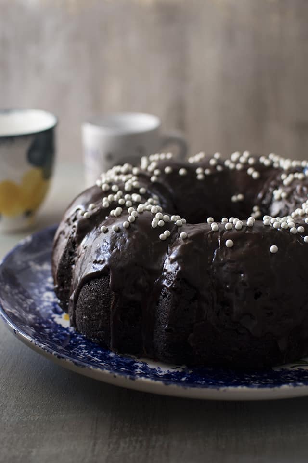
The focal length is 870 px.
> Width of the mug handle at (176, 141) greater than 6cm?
nope
